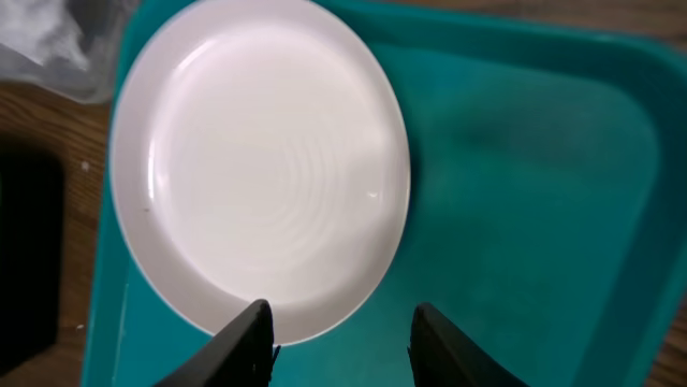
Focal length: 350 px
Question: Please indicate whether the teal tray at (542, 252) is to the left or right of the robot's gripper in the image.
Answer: Right.

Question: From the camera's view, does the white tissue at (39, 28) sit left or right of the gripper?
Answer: Left.

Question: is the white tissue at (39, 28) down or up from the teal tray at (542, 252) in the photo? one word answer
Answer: Up.

